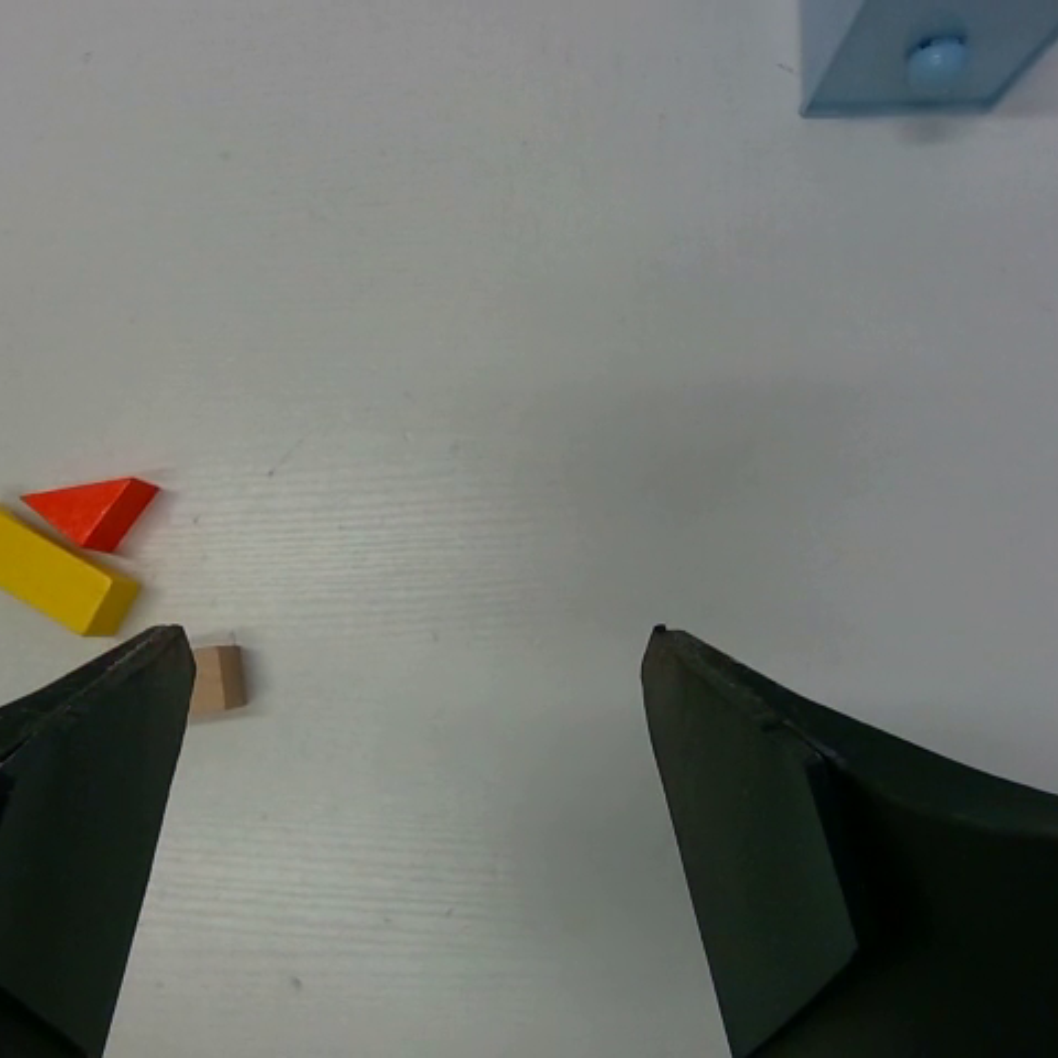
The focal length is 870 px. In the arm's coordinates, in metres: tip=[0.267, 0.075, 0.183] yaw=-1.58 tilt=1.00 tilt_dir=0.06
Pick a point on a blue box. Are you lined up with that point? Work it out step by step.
Blue box: at (926, 49)
Where the gripper would land if lowered vertically: (470, 647)
Error right in the picture ≈ 0.164 m
Error up in the picture ≈ 0.205 m
Picture right, in the arm's axes = (cos(yaw), sin(yaw)) = (cos(-1.58), sin(-1.58)) = (-0.009, -1.000)
Picture up, in the arm's axes = (-sin(yaw), cos(yaw)) = (1.000, -0.009)
Move = error right × picture right + error up × picture up = 0.164 × (-0.009, -1.000) + 0.205 × (1.000, -0.009) = (0.204, -0.166) m
New position = tip + move = (0.267, 0.075) + (0.204, -0.166) = (0.471, -0.091) m
Length of the move = √(0.204² + (-0.166)²) = 0.263 m
Lined up (within 0.02 m)? 0.263 ≥ 0.02, so no
